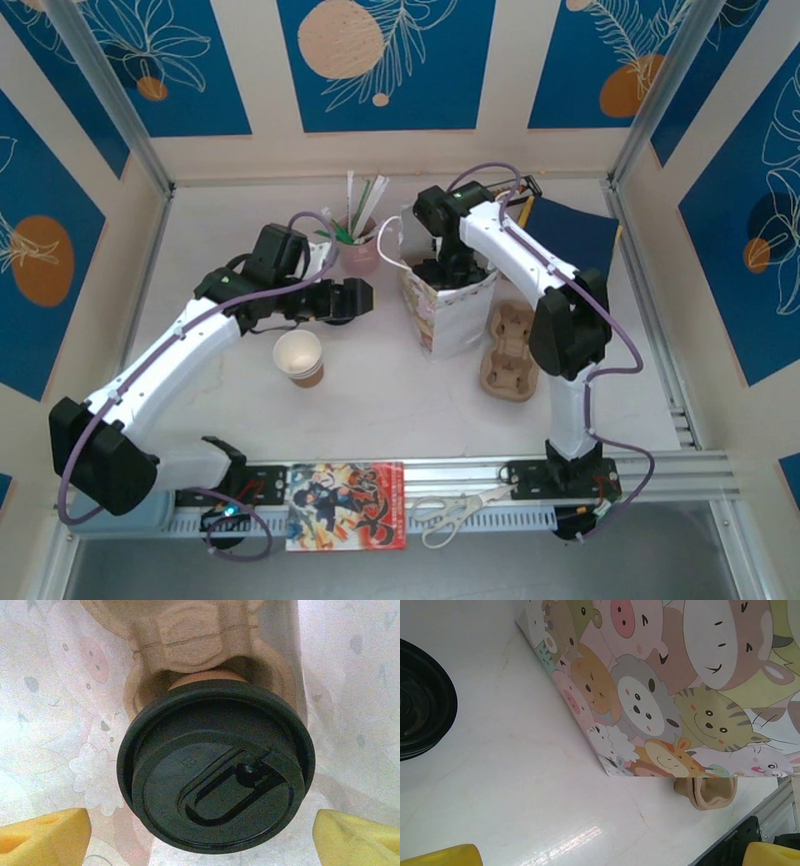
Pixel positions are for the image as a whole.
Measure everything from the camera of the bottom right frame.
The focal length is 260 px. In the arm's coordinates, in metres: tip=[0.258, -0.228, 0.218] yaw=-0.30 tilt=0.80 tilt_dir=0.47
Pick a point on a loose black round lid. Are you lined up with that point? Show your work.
Loose black round lid: at (417, 700)
Spot straight below the gripper: (489, 810)
Offset right in the picture ≈ -0.061 m
Offset up in the picture ≈ 0.092 m
Picture right, in the arm's axes = (cos(yaw), sin(yaw)) = (cos(-0.30), sin(-0.30)) = (0.955, -0.296)
Picture up, in the arm's axes = (-sin(yaw), cos(yaw)) = (0.296, 0.955)
Move = offset right × picture right + offset up × picture up = -0.061 × (0.955, -0.296) + 0.092 × (0.296, 0.955) = (-0.031, 0.106) m
Target = tip + move = (0.258, -0.228) + (-0.031, 0.106) = (0.227, -0.122) m
Length of the move = √((-0.031)² + 0.106²) = 0.110 m
Lined up (within 0.02 m)? 0.110 ≥ 0.02, so no
